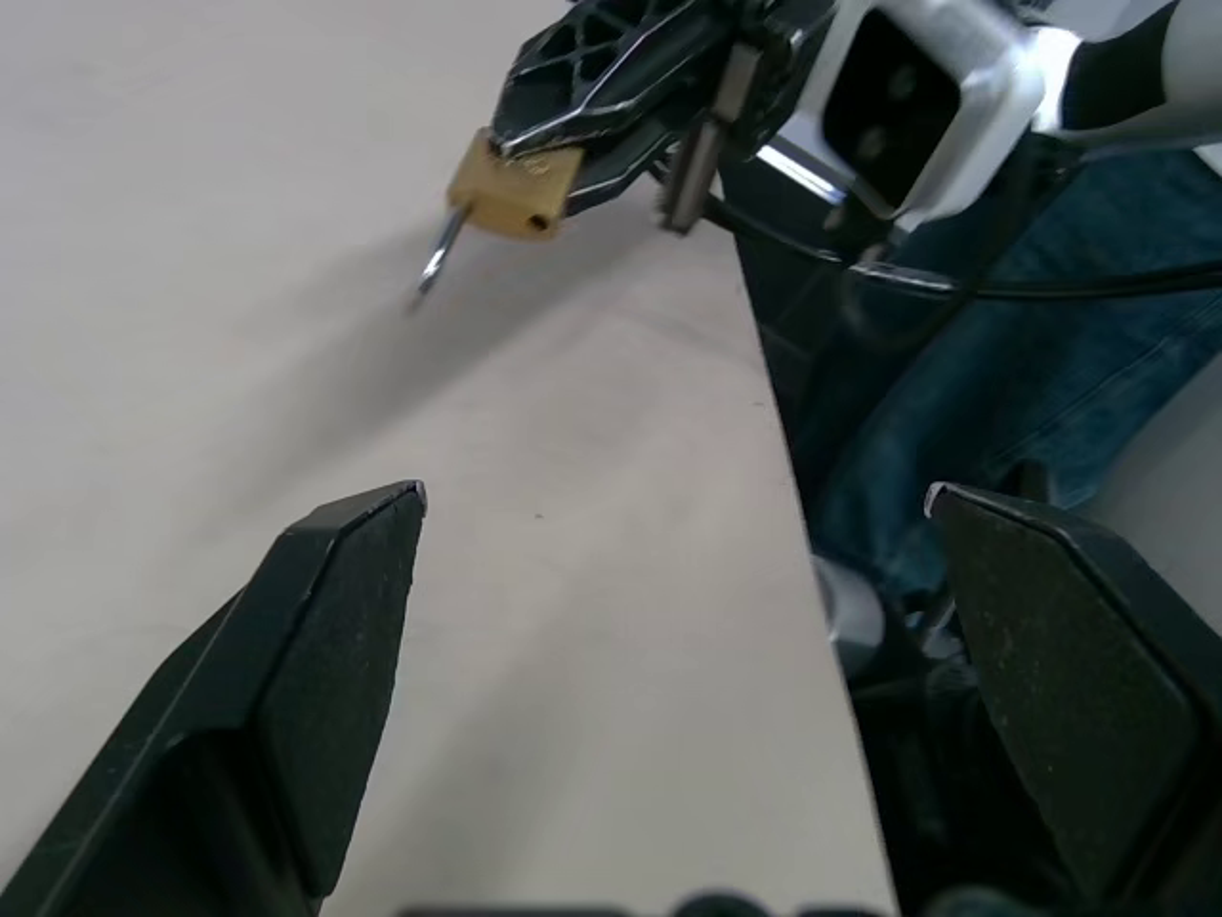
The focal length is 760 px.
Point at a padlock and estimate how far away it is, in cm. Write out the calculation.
Position in the image: (514, 184)
Opposite edges: (457, 169), (565, 199)
Span in the image = sqrt((565 - 457)^2 + (199 - 169)^2) = 112 px
Actual span ≈ 2.2 cm
Distance from the camera = focal length * actual span / span in the image = 760 * 2.2 / 112 = 14.9 cm
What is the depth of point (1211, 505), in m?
0.254
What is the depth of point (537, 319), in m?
0.282
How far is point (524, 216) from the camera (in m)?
0.145
